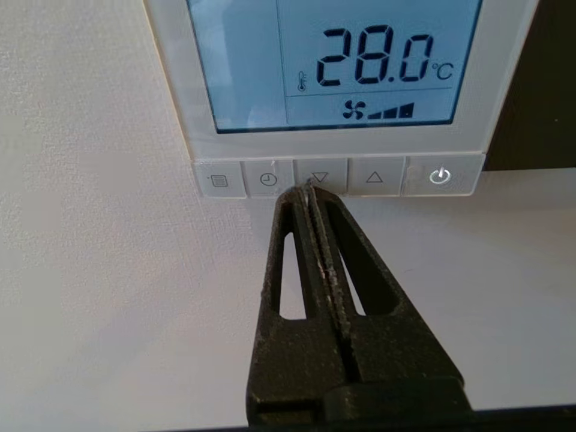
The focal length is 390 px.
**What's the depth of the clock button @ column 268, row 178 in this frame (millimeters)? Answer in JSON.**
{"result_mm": 120}

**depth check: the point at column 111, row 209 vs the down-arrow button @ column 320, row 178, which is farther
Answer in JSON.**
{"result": "point at column 111, row 209"}

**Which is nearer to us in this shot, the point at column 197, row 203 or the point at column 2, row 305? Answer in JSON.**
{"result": "point at column 197, row 203"}

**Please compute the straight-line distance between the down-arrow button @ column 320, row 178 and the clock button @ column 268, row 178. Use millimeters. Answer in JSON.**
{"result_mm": 16}

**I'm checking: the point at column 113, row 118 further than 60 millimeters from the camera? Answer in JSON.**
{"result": true}

